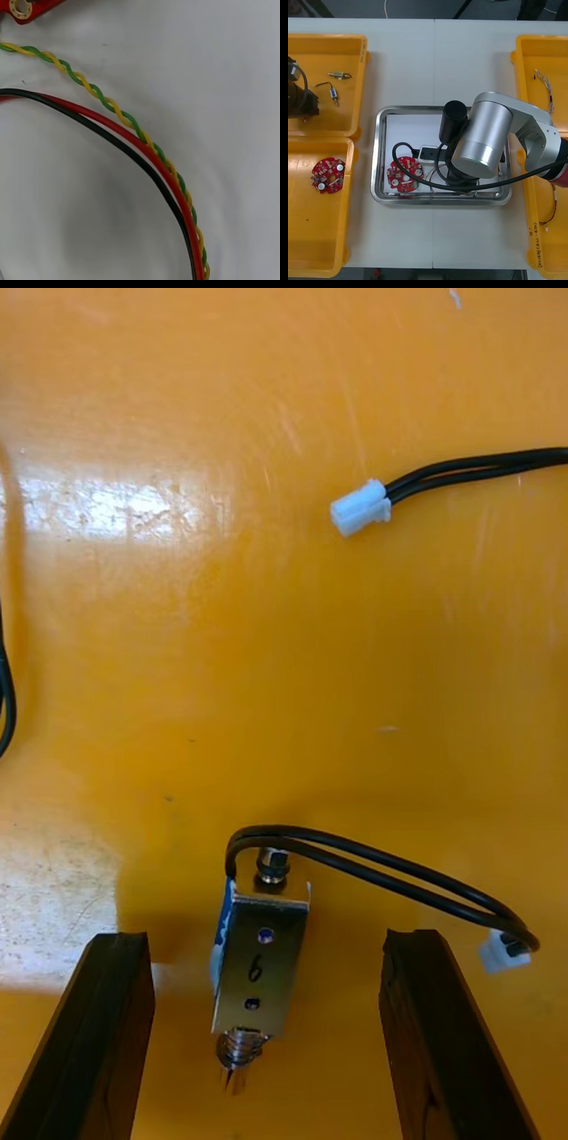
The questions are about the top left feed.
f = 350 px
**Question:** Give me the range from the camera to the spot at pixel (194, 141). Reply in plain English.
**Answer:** Roughly 94 mm.

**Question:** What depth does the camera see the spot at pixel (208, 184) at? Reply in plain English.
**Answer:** Maybe 98 mm.

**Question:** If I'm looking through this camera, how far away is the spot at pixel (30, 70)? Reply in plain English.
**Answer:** Estimated at 90 mm.

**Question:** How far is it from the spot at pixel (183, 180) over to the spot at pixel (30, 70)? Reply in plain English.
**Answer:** Just about 51 mm.

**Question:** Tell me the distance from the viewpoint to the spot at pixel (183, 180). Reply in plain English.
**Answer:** About 98 mm from the camera.

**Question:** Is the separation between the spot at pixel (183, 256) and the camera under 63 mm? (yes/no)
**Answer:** No

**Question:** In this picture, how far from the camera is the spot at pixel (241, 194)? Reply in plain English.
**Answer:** 98 mm.

